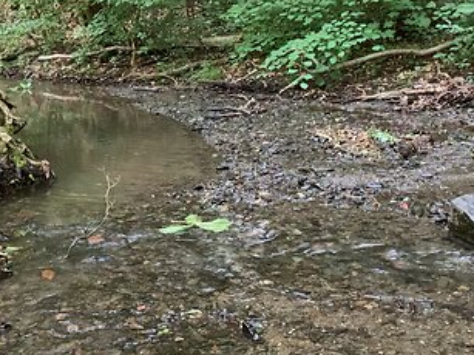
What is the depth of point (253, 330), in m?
3.83
